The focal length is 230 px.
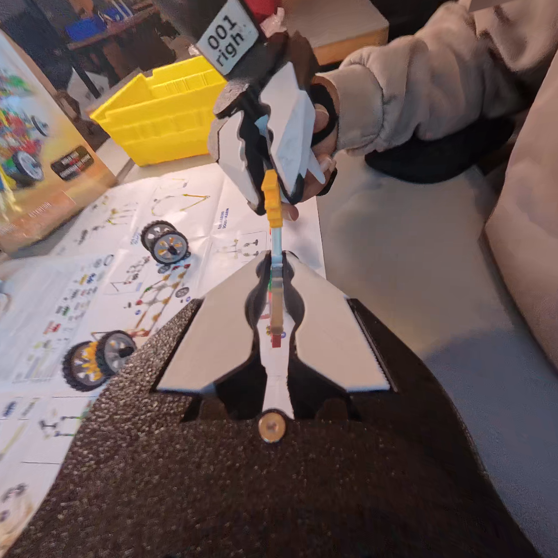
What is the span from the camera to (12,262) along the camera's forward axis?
396mm

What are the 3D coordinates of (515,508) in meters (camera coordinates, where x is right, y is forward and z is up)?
(0.128, 0.126, -0.124)

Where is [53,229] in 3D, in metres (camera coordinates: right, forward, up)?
(-0.411, 0.426, 0.090)

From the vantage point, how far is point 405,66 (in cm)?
22.5

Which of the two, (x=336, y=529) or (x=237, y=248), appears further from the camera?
(x=237, y=248)

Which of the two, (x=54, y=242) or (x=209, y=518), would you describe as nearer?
(x=209, y=518)

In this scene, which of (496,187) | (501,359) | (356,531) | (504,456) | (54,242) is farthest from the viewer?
(54,242)

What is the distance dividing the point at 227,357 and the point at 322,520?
0.043 metres

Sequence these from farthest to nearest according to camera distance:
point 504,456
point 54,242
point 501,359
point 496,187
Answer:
1. point 54,242
2. point 496,187
3. point 501,359
4. point 504,456

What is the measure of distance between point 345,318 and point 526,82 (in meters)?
0.346

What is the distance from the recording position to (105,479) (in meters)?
0.045

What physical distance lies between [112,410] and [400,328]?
196mm

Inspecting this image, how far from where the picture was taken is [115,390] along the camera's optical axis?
63 millimetres

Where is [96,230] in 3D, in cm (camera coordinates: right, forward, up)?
(-30.0, 38.6, 7.9)

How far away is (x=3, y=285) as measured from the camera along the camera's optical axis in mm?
362

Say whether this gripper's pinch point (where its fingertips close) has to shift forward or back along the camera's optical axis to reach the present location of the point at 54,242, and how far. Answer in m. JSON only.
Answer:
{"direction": "forward", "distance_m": 0.252}

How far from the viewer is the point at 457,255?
0.716 feet

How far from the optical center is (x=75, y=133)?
410 mm

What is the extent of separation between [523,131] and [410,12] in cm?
91.6

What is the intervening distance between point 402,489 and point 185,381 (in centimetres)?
5.5

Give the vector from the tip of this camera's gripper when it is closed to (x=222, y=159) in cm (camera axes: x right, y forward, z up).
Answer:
(-3.7, 0.0, 6.4)

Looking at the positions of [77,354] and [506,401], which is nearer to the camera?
[506,401]

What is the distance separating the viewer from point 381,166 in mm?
302

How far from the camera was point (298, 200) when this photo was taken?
0.390ft

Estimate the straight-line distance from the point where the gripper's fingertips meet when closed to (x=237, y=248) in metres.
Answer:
0.150

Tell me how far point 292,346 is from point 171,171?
48.7cm

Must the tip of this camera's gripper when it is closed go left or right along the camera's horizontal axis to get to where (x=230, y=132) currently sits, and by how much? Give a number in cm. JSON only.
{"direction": "left", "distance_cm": 3.4}
